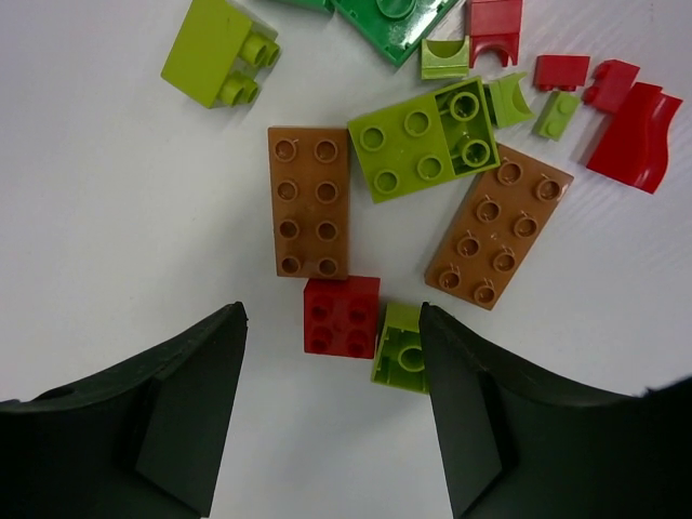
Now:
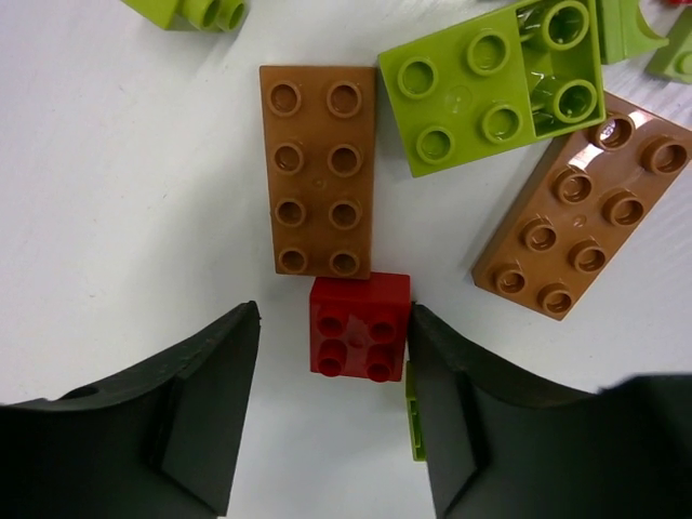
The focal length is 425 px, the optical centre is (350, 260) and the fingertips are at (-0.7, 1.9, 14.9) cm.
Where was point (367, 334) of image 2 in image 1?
[347, 321]
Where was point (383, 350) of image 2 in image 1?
[359, 333]
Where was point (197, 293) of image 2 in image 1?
[217, 291]
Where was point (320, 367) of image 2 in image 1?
[311, 347]
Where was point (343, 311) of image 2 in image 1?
[328, 303]
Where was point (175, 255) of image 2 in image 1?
[201, 262]
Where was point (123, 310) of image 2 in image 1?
[157, 307]
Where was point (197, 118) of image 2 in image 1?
[222, 162]
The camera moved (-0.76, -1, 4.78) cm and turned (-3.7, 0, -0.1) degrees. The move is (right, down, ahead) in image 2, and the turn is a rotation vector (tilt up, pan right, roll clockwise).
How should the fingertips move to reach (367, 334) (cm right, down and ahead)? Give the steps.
In image 1: (347, 321)
Lens distortion: small
Without the rotation = (347, 321) rotated by (3.7, 0, 0.1) degrees = (347, 293)
Shift in y = 293 - 334 = -41 px
Pixels from centre = 293 - 260 = 33 px
Depth = (focal length * move down - pixels from centre * move ahead) / shift = (425 * (-1) - 33 * 4.78) / (-41) = (-425 - 157.74) / (-41) = -582.74 / (-41) = 14.2 cm
Right of the camera = (x - centre x) * depth / focal length = (367 - 350) * 14.2 / 425 = 0.6 cm
Down from the camera = (y - centre y) * depth / focal length = (334 - 260) * 14.2 / 425 = 2.5 cm
Offset = (right, down, depth) - fingertips = (0.6, 2.5, 14.2) - (-0.7, 1.9, 14.9) = (1.3, 0.6, -0.7) cm
Would closing now pinch that exact spot? yes
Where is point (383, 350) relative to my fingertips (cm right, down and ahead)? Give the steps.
In image 1: (359, 333)
Lens distortion: small
Without the rotation = (359, 333) rotated by (3.7, 0, 0.1) degrees = (359, 305)
Shift in y = 305 - 350 = -45 px
Pixels from centre = 305 - 260 = 45 px
Depth = (focal length * move down - pixels from centre * move ahead) / shift = (425 * (-1) - 45 * 4.78) / (-45) = (-425 - 215.1) / (-45) = -640.1 / (-45) = 14.2 cm
Right of the camera = (x - centre x) * depth / focal length = (383 - 350) * 14.2 / 425 = 1.1 cm
Down from the camera = (y - centre y) * depth / focal length = (350 - 260) * 14.2 / 425 = 3.0 cm
Offset = (right, down, depth) - fingertips = (1.1, 3.0, 14.2) - (-0.7, 1.9, 14.9) = (1.8, 1.1, -0.7) cm
Would closing now pinch that exact spot? yes
